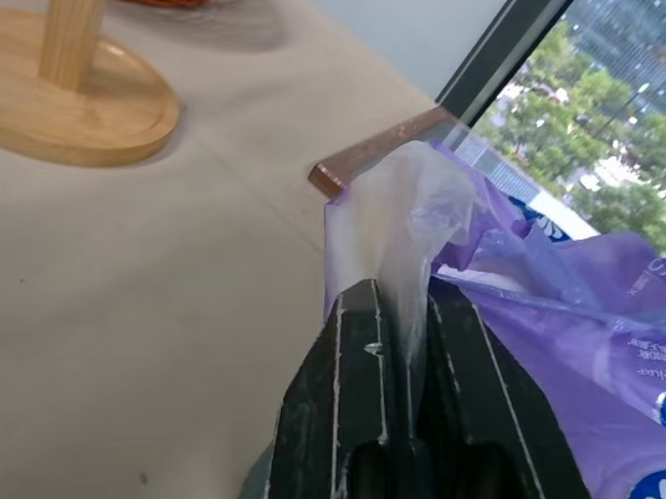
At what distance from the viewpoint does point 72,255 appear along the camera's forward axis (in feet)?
0.694

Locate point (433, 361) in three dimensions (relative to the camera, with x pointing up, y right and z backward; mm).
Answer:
(-16, 14, -70)

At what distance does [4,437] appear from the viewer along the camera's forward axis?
6.11 inches

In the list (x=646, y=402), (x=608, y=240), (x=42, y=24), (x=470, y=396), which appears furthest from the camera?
(x=42, y=24)

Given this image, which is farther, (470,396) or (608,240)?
(608,240)

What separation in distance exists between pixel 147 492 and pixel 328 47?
481 millimetres

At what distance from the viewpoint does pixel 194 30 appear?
15.66 inches

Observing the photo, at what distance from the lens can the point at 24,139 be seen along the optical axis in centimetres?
22.6

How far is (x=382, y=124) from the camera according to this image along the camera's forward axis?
0.458m

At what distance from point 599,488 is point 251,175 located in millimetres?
266

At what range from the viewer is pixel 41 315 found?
7.35 inches

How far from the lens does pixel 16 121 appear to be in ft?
0.750

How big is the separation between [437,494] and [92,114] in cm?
25.5

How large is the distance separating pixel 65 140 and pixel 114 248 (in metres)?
0.060

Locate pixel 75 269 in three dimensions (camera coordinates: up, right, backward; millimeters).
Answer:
(-9, -108, -207)

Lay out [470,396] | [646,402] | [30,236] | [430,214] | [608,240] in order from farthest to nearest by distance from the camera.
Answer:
[30,236] > [608,240] > [646,402] > [430,214] > [470,396]

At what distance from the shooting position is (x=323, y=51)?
0.515 meters

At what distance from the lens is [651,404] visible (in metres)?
0.112

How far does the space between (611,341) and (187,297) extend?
0.561 feet

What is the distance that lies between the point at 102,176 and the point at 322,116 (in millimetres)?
213

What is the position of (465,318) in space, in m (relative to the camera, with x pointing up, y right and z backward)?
(-0.010, 0.020, -0.072)

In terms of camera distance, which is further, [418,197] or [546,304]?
[546,304]

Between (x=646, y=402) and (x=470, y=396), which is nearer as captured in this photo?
(x=470, y=396)
